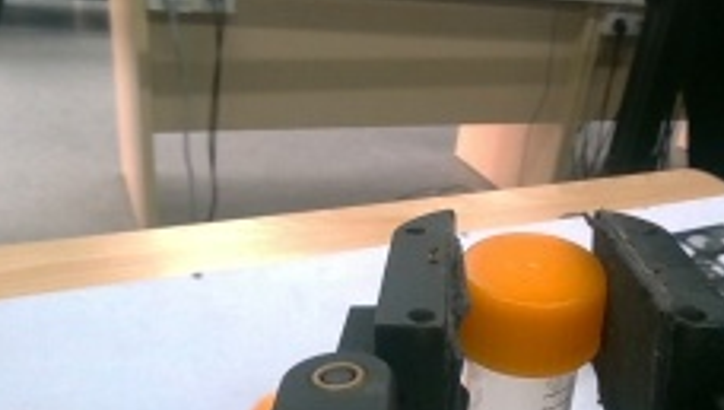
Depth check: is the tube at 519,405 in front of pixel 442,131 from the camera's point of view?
Yes
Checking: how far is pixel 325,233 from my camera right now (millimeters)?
545
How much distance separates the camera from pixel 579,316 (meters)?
0.088
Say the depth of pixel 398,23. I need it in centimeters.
165.9
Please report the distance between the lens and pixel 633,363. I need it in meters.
0.081
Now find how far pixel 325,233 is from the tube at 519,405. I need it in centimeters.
45.5
